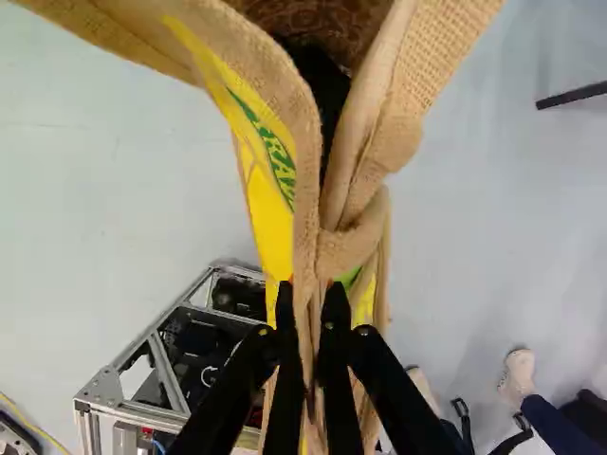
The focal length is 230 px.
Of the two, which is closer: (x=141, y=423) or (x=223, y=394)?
(x=223, y=394)

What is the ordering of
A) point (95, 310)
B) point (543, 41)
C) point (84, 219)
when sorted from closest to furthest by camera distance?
point (543, 41) < point (84, 219) < point (95, 310)

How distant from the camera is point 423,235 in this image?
829mm

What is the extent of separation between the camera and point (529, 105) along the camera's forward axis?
70.6 cm

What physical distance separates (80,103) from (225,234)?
612mm

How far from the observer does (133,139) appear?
0.730 metres

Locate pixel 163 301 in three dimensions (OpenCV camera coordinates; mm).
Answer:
(-592, 258, 894)

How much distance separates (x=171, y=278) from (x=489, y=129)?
4.072 feet

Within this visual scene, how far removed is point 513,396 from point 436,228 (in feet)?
2.840

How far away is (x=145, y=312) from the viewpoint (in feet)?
2.983

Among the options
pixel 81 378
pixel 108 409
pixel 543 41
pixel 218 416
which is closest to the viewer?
pixel 218 416

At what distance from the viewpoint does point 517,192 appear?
78.8 centimetres

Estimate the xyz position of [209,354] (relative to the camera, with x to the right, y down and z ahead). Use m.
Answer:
(-0.223, 0.254, 0.485)

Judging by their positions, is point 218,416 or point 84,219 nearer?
point 218,416

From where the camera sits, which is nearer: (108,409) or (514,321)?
(108,409)

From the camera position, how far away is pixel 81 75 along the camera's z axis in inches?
26.39

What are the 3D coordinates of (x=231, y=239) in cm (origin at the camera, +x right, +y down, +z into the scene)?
(-29.5, 0.9, 82.8)

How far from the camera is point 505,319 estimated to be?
94.0 cm

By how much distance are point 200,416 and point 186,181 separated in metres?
0.829

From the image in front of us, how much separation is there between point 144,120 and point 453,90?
98.1cm

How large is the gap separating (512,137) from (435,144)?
25.8cm

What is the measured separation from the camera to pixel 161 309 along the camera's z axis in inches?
35.56

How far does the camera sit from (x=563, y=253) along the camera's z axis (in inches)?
33.80
